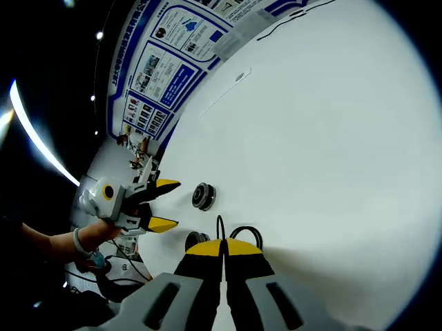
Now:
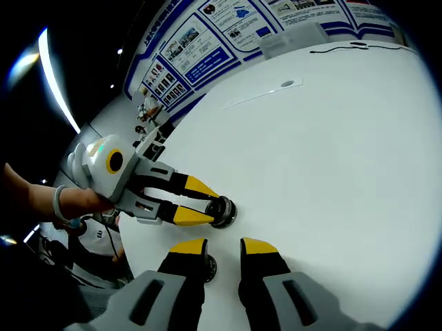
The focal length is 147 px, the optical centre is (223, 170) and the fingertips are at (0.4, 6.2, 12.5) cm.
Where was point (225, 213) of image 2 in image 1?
[204, 194]
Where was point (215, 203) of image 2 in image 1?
[197, 190]
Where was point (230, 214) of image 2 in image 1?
[208, 195]
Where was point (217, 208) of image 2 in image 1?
[198, 193]
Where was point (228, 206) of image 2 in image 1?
[205, 189]
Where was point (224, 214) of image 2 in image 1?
[203, 196]
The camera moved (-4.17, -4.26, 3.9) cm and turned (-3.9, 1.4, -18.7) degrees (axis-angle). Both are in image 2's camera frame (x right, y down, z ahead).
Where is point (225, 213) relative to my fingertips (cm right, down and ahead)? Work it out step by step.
Same point in image 1: (204, 194)
Lens distortion: small
With the camera's turn undone = (204, 194) rotated by (3.9, -1.4, 18.7) degrees = (195, 176)
Parallax in y = 176 − 213 = -37 px
Pixels from centre = 176 − 170 = 6 px
Depth = (focal length × move down − pixels from centre × move ahead) / parallax = (147 × (-4.26) − 6 × 3.9) / (-37) = (-626.22 − 23.4) / (-37) = -649.62 / (-37) = 17.6 cm
Right of the camera = (x − centre x) × depth / focal length = (225 − 223) × 17.6 / 147 = 0.2 cm
Down from the camera = (y − centre y) × depth / focal length = (213 − 170) × 17.6 / 147 = 5.1 cm
Offset = (right, down, depth) − fingertips = (0.2, 5.1, 17.6) − (0.4, 6.2, 12.5) = (-0.2, -1.1, 5.1) cm
Between the fingers? no
